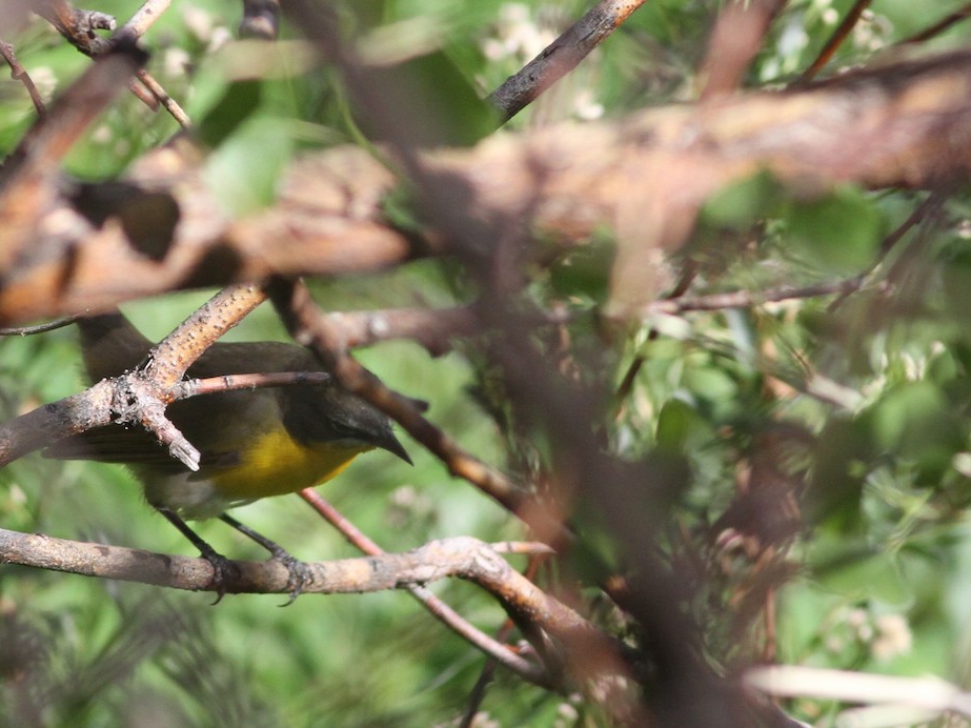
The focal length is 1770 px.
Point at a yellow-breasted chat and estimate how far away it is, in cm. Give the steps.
Position in the image: (230, 429)
Endpoints: (54, 444), (407, 455)
Apparent size = sqrt((407 - 54)^2 + (455 - 444)^2) = 353 px
Actual size ≈ 14.4 cm
Distance = focal length * actual size / apparent size = 1770 * 14.4 / 353 = 72.2 cm
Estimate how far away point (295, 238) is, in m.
0.338
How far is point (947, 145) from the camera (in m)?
0.336
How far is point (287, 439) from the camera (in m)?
0.729
